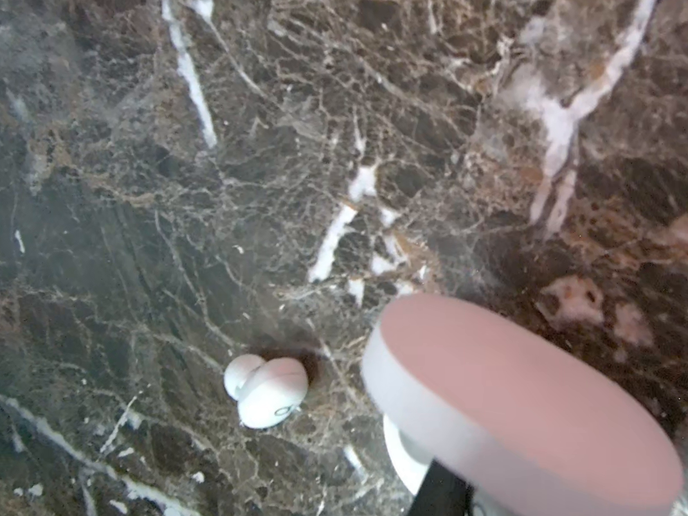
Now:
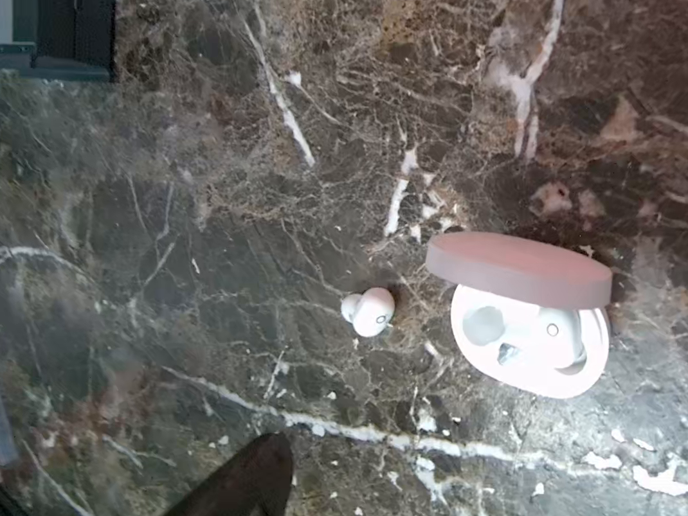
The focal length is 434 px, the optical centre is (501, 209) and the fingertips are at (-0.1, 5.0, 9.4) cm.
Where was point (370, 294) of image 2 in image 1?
[273, 369]
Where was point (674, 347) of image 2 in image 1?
out of view
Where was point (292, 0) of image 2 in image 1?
out of view
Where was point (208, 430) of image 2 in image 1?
[14, 471]
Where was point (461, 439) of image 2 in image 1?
out of view
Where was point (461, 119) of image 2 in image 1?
[456, 143]
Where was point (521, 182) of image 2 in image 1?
[531, 263]
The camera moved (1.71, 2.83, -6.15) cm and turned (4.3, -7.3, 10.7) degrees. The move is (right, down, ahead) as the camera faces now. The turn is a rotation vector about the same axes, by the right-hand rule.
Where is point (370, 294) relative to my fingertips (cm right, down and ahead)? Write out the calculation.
In image 1: (273, 369)
Lens distortion: small
With the camera's turn undone = (273, 369) rotated by (-4.3, 7.3, -10.7) degrees = (368, 432)
Parallax in y = 432 - 294 = 138 px
Pixels from centre = 432 - 209 = 223 px
Depth = (focal length * move down - pixels from centre * move ahead) / parallax = (434 * 2.83 - 223 * (-6.15)) / 138 = (1228.22 - (-1371.45)) / 138 = 2599.67 / 138 = 18.8 cm
Right of the camera: about -5.7 cm
Down from the camera: about 3.4 cm
From the fingertips = (right, down, depth) - fingertips = (-5.7, 3.4, 18.8) - (-0.1, 5.0, 9.4) = (-5.6, -1.6, 9.4) cm
Would closing now pinch that exact spot? no
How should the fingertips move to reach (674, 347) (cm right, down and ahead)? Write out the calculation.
In image 1: out of view, so can't triangulate
Estimated depth: about 15.1 cm
Right of the camera: about 6.0 cm
Down from the camera: about 4.5 cm
From the fingertips = (right, down, depth) - fingertips = (6.0, 4.5, 15.1) - (-0.1, 5.0, 9.4) = (6.1, -0.5, 5.7) cm
Would closing now pinch that exact spot? no
